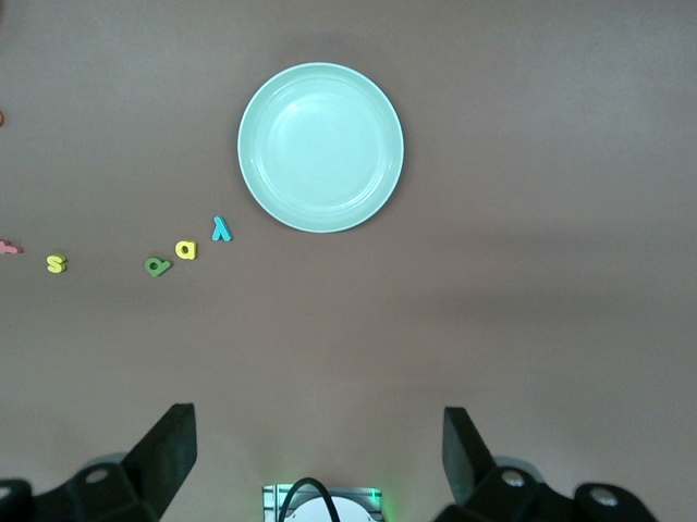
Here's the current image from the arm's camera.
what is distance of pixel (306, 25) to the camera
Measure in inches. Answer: I'd say 19.0 in.
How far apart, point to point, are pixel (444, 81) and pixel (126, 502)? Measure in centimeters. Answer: Around 51.4 cm, point to point.
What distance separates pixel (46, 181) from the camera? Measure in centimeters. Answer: Around 54.2 cm.
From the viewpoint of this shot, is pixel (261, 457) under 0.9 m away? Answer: Yes
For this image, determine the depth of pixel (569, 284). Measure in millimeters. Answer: 576 mm, roughly.
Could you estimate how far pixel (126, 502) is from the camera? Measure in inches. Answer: 3.8 in.
